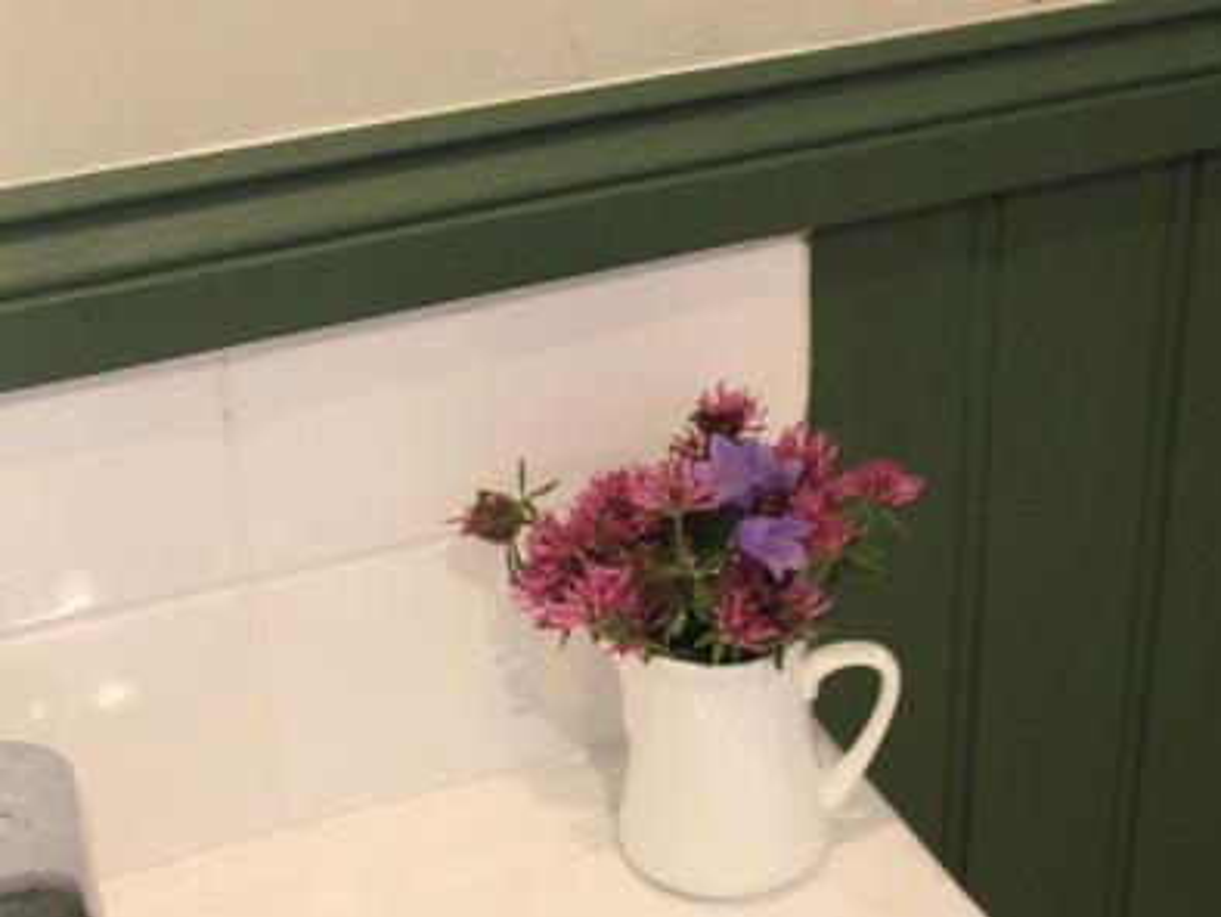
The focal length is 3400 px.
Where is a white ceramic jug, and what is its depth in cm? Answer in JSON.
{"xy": [739, 769], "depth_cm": 122.4}
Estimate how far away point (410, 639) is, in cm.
127.6
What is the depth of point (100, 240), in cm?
114.9
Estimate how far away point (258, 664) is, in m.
1.251
